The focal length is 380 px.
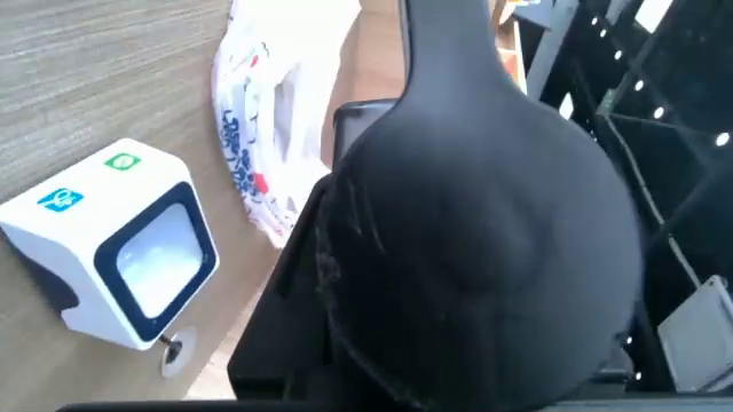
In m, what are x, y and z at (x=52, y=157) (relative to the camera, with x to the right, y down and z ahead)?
(-0.194, -0.029, 0.230)

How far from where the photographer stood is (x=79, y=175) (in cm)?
23.4

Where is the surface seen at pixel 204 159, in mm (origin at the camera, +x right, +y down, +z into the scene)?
(-164, -46, 381)

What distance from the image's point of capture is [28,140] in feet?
0.702

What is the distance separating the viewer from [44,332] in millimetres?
262

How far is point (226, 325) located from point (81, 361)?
242mm

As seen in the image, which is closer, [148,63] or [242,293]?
[148,63]

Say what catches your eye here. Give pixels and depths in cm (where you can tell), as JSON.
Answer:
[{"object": "black pouch", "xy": [504, 206]}, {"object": "white shopping bag", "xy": [275, 126]}, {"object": "scanner", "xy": [120, 258], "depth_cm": 22.9}]

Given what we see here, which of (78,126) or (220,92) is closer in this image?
(78,126)

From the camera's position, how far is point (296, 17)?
344 mm

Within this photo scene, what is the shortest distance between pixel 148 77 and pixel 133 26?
0.119ft

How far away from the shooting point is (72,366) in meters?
0.297

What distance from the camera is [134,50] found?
0.267 metres

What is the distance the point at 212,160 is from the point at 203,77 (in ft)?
0.291

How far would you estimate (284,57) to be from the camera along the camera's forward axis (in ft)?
1.124

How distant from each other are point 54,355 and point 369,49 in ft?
2.274

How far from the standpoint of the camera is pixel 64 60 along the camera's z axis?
222 millimetres

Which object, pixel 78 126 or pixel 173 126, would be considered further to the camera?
pixel 173 126
